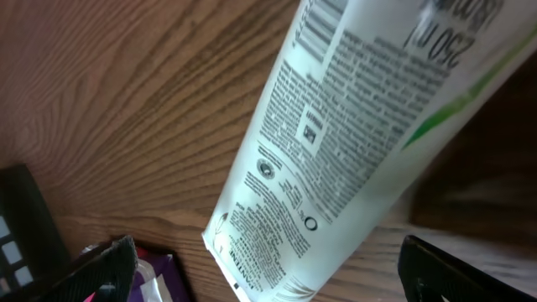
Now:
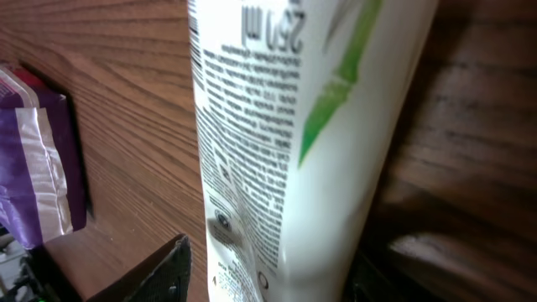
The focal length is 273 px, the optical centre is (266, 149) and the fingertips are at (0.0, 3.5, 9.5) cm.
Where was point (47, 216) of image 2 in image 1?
out of view
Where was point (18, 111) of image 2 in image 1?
[143, 288]
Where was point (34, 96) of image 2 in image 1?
[149, 267]
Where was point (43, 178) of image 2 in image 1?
out of view
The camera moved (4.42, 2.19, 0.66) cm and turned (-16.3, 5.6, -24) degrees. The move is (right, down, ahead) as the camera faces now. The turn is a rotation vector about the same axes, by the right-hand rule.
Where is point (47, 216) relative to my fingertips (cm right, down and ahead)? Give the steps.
In image 1: out of view, so can't triangulate
Depth: about 22.2 cm
Right of the camera: about -18.0 cm
Down from the camera: about 5.5 cm
Offset = (right, down, depth) - fingertips = (-18.0, 5.5, 22.2) - (0.0, 3.5, 9.5) = (-18.0, 2.0, 12.7) cm
Between the fingers? no
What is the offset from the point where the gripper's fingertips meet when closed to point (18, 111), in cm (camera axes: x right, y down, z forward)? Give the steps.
In image 1: (143, 288)
Lens distortion: small
With the camera's turn undone = (143, 288) rotated by (16.3, -5.6, 24) degrees = (90, 143)
Shift in x = 90 - 18 = 72 px
Pixels from centre = 90 - 266 = -176 px
Depth = (focal length * move right - pixels from centre * move ahead) / shift = (273 * 4.42 - (-176) * 0.66) / 72 = (1206.66 - (-116.16)) / 72 = 1322.82 / 72 = 18.4 cm
Right of the camera: about -16.9 cm
Down from the camera: about -2.6 cm
Offset = (right, down, depth) - fingertips = (-16.9, -2.6, 18.4) - (0.0, 3.5, 9.5) = (-16.9, -6.1, 8.9) cm
Between the fingers? no
